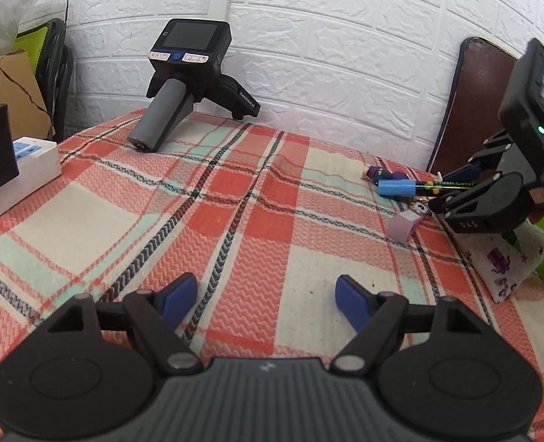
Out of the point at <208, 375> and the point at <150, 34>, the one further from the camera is the point at <150, 34>.
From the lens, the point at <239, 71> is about 39 centimeters away.
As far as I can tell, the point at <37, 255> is 13 centimeters from the camera.
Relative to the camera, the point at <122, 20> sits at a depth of 35 centimeters.
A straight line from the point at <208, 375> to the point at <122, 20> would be 54 centimeters long.
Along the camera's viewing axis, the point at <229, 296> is 14 centimeters out.
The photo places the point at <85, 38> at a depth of 37 centimeters.
